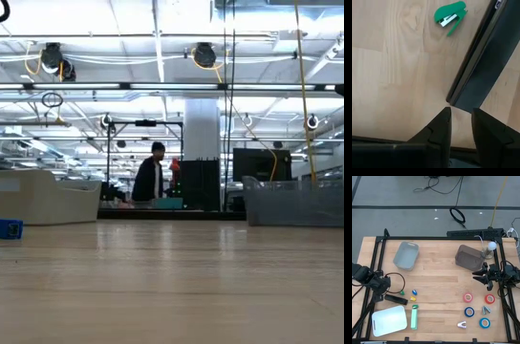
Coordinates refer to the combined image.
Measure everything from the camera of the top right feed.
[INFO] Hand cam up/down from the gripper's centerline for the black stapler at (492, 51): up
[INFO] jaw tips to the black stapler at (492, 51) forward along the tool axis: 5.6 cm
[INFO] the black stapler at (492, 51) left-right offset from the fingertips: right 3.5 cm
